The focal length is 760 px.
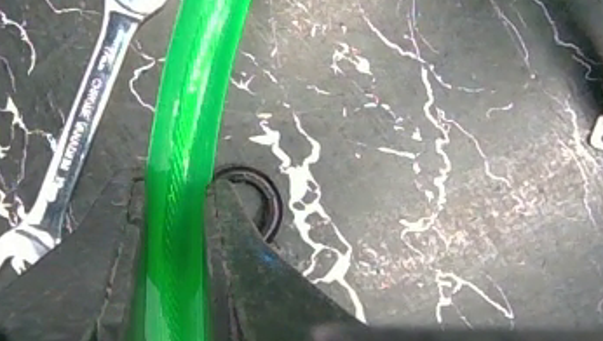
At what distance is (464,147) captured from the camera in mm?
374

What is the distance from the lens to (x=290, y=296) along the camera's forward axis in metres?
0.09

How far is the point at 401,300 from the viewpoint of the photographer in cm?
37.8

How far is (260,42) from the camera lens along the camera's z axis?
1.185 feet

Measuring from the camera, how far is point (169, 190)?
13.6 centimetres

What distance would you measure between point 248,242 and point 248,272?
1.2 cm

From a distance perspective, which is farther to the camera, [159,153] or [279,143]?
[279,143]

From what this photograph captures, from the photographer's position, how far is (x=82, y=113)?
1.165 feet

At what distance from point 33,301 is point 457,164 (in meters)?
0.31

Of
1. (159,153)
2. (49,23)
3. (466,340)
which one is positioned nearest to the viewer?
(466,340)

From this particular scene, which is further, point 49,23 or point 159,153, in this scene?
point 49,23

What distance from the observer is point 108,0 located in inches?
13.79

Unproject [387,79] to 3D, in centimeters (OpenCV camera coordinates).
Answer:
(4.0, -4.4, 36.8)

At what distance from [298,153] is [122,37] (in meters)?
0.10

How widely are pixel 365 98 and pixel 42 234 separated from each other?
169 millimetres

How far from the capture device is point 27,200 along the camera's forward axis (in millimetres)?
358

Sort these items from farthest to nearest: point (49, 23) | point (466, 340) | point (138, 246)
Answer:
point (49, 23) → point (138, 246) → point (466, 340)

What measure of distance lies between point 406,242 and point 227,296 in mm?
294

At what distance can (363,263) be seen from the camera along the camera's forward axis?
375 mm

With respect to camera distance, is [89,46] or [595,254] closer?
[89,46]

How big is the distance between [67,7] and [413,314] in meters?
0.22

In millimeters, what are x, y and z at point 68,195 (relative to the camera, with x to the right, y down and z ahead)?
(-114, 13, 358)

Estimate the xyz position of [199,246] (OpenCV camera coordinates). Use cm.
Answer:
(-1.9, 1.4, 13.9)
